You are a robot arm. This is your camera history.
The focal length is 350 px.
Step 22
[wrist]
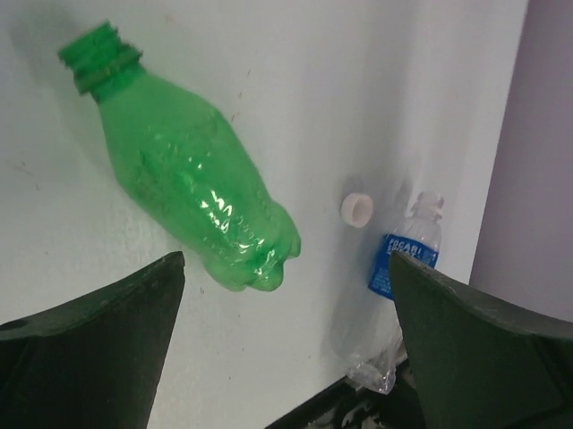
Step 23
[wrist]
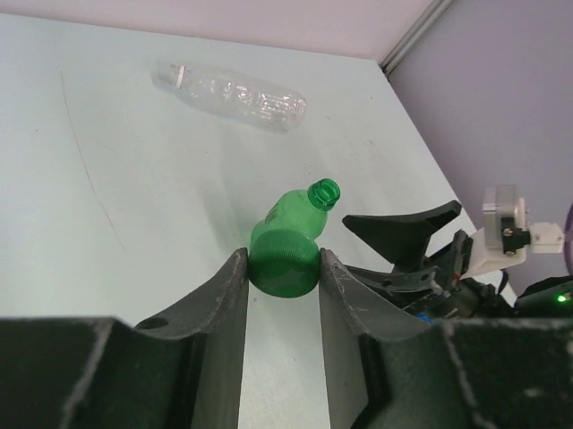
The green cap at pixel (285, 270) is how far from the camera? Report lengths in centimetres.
around 14 centimetres

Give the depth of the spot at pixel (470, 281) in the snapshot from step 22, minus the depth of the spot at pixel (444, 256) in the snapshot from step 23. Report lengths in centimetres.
37 centimetres

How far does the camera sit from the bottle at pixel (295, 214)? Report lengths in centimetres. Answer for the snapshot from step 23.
around 36 centimetres

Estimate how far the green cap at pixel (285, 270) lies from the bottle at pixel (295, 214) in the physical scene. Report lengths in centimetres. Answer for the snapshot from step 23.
around 23 centimetres

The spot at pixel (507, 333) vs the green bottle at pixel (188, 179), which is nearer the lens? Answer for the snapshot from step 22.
the spot at pixel (507, 333)

